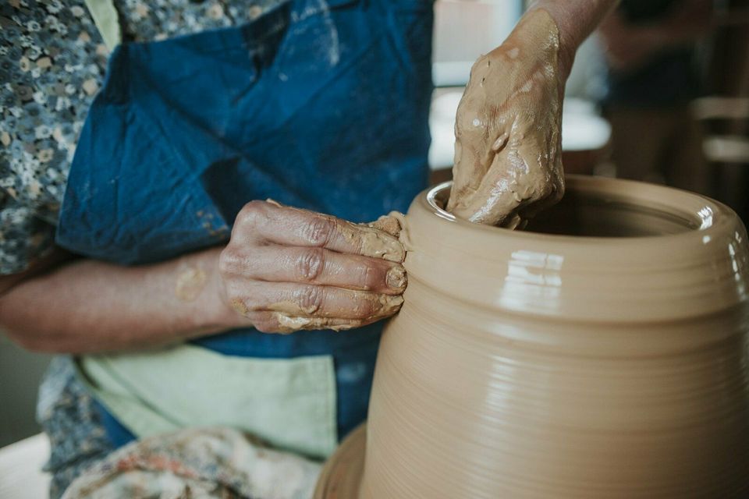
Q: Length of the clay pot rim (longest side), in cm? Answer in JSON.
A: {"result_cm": 20.0}
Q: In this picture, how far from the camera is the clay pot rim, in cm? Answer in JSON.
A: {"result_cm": 54.5}
